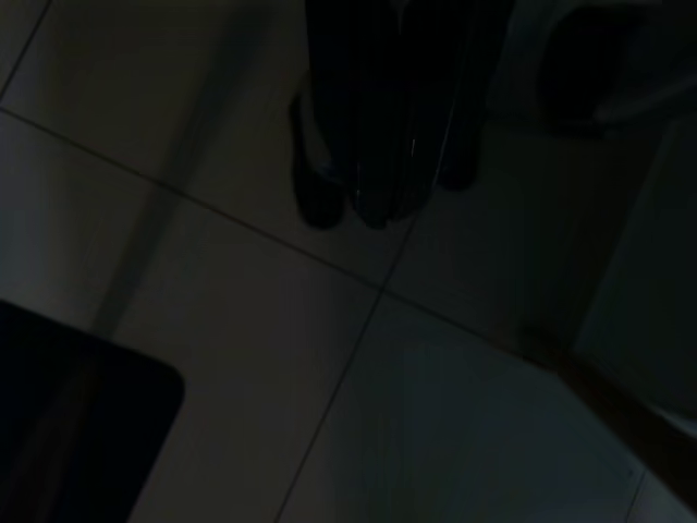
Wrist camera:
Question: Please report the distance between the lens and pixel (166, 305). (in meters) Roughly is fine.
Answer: about 0.61m

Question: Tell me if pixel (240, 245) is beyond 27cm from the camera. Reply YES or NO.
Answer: YES

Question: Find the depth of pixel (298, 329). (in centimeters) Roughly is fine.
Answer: about 65cm

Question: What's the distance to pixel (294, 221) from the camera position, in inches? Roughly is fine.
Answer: about 25in

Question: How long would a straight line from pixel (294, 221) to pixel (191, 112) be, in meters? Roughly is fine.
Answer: about 0.21m

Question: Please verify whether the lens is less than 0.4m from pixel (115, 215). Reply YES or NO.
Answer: NO

